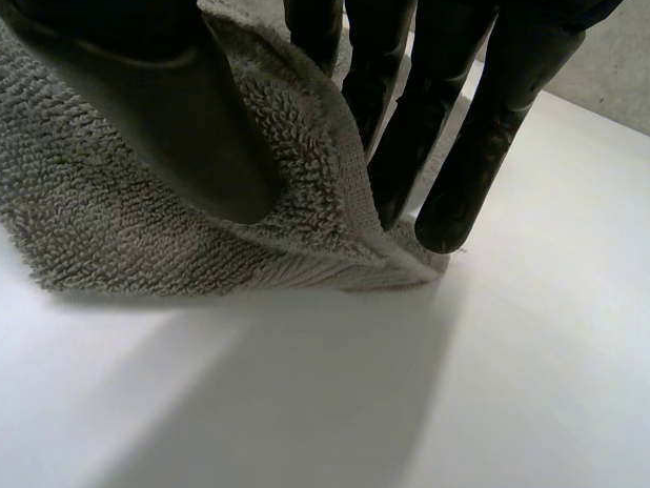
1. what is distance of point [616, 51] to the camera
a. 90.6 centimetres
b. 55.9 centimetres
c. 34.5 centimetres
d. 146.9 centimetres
b.
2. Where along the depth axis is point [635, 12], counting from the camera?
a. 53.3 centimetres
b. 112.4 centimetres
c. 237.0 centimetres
a.
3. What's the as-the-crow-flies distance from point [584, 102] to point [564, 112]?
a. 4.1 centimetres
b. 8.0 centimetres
b.
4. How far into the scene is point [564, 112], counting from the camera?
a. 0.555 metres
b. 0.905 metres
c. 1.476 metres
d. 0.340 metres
a.
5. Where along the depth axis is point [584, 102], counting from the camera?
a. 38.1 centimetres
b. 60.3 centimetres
b.
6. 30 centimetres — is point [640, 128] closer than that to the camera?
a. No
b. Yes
a.
